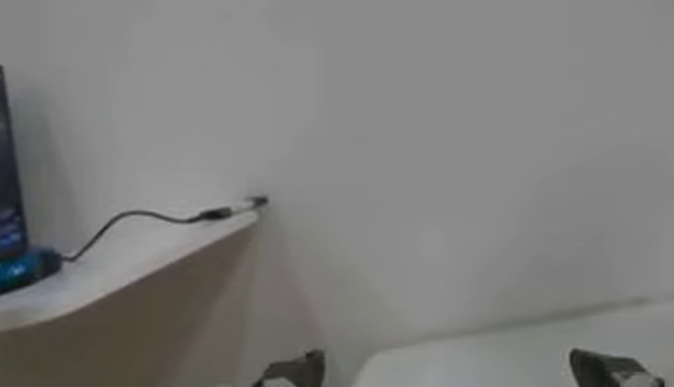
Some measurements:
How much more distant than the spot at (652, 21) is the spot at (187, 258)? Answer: Around 0.225 meters
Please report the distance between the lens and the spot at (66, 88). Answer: Around 0.844 meters
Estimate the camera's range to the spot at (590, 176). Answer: Around 0.645 meters
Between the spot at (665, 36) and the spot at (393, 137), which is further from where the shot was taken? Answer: The spot at (393, 137)
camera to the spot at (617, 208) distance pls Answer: Around 0.642 meters
